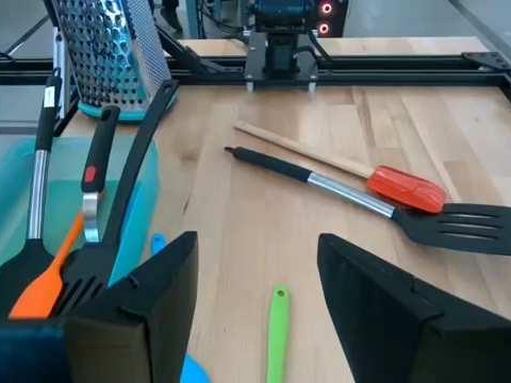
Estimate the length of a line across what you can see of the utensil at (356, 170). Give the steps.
Real size ~ 29.7 cm
Endpoints: (234, 125), (444, 202)
Size in pixels = sqrt((444 - 234)**2 + (202 - 125)**2) = 224 px
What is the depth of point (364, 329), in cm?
7.8
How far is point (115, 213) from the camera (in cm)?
37.5
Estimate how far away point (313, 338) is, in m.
0.313
